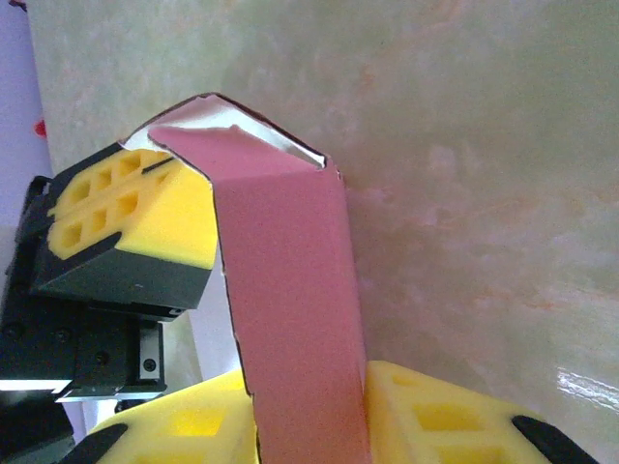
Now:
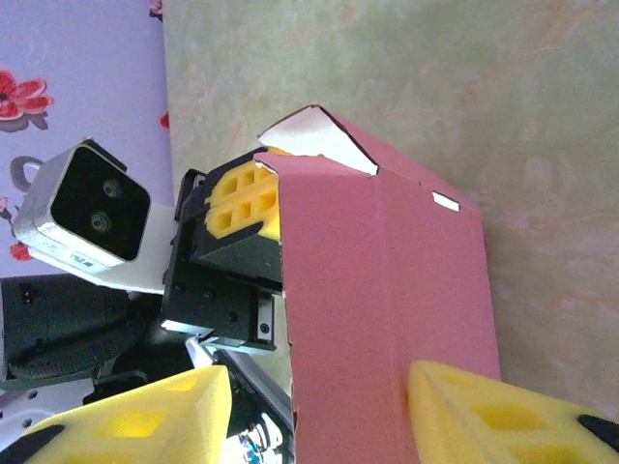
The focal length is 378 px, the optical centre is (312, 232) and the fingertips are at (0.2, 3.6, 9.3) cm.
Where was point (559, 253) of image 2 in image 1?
[470, 249]
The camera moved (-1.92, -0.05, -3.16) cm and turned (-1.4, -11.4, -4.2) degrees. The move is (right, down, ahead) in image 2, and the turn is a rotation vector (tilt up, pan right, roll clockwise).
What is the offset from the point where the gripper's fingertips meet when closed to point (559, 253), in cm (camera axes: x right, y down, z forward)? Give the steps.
Match in image 1: (470, 249)
Lens distortion: small
With the camera's turn undone = (470, 249) rotated by (1.4, 11.4, 4.2) degrees = (566, 257)
Shift in x = 566 - 559 = 7 px, too small to triangulate
Depth by eye ≈ 18.2 cm
Right of the camera ≈ 12.1 cm
Down from the camera ≈ 1.0 cm
From the fingertips = (right, down, depth) - fingertips = (12.1, 1.0, 18.2) - (0.2, 3.6, 9.3) = (11.9, -2.6, 8.9) cm
Between the fingers? no
